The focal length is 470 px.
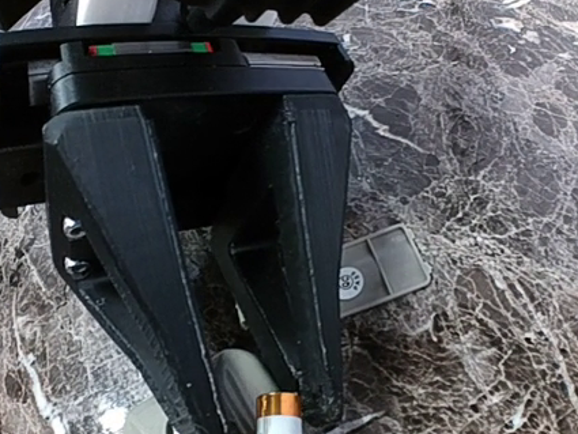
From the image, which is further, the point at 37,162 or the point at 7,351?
the point at 7,351

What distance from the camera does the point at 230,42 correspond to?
11.0 cm

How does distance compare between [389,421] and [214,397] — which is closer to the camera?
[214,397]

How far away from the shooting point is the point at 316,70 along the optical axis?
0.118m

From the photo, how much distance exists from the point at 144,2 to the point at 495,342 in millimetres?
129

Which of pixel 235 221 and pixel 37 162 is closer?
pixel 37 162

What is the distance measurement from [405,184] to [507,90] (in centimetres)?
6.7

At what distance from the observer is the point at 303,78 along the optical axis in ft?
0.372

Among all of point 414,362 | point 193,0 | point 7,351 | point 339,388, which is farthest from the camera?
point 7,351

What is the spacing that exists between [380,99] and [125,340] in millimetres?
141

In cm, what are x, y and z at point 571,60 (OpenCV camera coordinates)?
(12.7, -7.3, 17.8)

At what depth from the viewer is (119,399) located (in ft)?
0.469

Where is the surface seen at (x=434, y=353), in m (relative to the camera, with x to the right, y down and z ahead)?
(0.042, 0.038, 0.125)

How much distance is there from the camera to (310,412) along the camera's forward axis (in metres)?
0.099

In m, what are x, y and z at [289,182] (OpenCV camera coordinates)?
(0.000, -0.008, 0.104)

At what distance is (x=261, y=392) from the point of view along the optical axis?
10.5 cm

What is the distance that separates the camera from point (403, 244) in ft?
0.482

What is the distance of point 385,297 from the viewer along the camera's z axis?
13.8 centimetres

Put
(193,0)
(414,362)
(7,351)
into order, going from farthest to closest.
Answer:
(7,351), (414,362), (193,0)

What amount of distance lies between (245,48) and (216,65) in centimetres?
1.9

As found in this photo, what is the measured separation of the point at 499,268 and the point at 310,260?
69 millimetres

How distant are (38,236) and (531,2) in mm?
279

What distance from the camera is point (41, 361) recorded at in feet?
0.527
